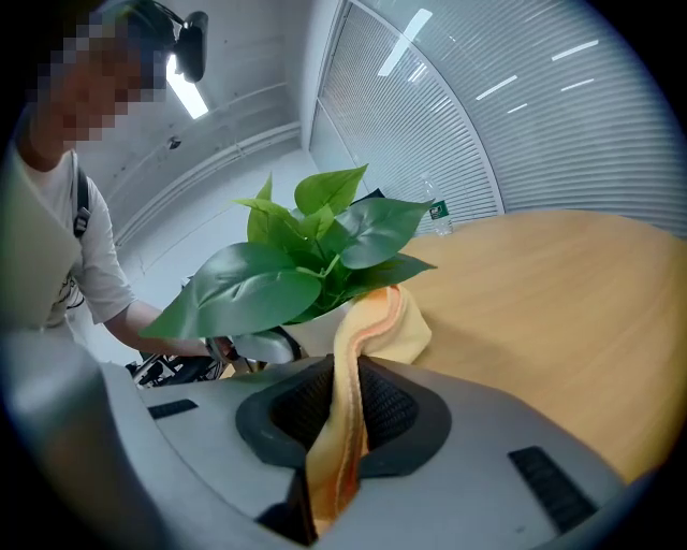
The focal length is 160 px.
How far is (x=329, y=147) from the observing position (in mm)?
1644

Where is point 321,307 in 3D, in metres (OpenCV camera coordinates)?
(-0.019, 0.026, 0.127)

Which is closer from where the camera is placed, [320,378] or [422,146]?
[320,378]

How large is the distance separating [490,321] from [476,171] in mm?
805

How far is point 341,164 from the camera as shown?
63.91 inches

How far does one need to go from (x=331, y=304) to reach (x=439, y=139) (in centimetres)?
99.4

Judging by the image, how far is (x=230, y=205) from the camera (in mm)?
2249

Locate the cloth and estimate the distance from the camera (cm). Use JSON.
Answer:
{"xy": [375, 321], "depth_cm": 11.2}

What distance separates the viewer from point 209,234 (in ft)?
7.35

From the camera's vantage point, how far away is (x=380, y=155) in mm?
1056

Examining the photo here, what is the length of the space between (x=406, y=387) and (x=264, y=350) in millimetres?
124

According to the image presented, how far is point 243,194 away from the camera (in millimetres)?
2264

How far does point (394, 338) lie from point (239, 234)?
2.93 metres

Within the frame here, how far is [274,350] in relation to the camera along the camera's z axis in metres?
0.13

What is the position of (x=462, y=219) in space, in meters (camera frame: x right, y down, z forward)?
(0.646, -0.305, 0.764)

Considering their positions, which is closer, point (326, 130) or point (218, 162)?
point (326, 130)

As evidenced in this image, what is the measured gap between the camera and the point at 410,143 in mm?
779

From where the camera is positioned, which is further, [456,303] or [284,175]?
[284,175]
